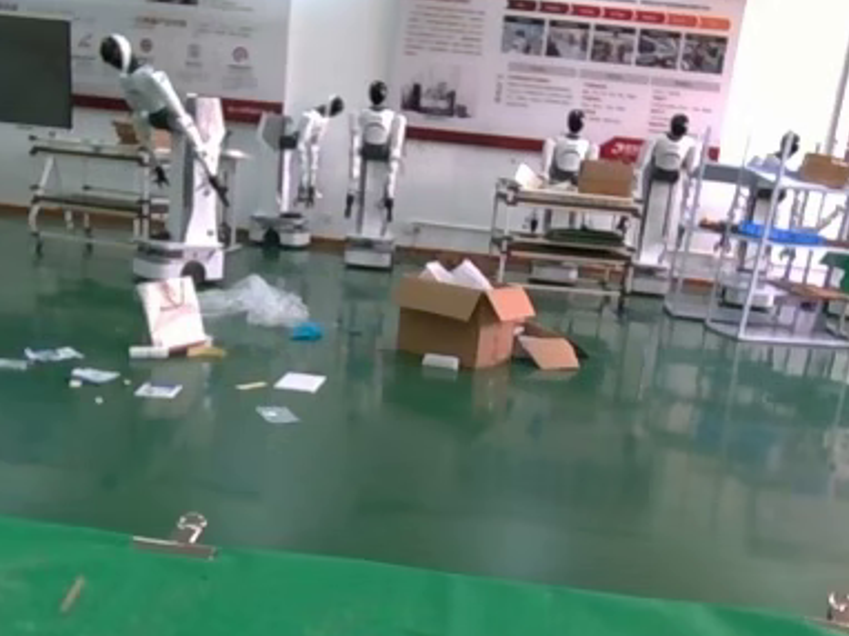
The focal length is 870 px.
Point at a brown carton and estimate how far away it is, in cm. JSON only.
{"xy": [447, 319], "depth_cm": 419.5}
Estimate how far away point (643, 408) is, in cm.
427.6
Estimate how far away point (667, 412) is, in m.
4.289
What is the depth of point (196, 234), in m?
5.545
